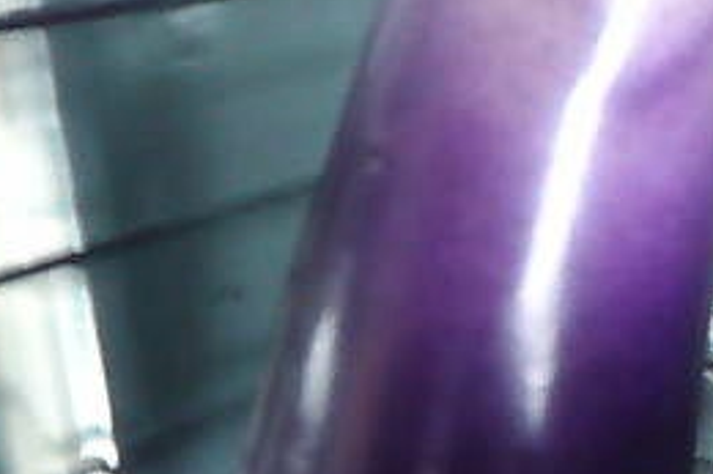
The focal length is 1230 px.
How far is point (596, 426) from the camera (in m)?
0.091
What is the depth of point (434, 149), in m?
0.091
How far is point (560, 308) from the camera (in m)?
0.090
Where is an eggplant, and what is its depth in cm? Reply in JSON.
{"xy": [511, 453], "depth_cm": 8.9}
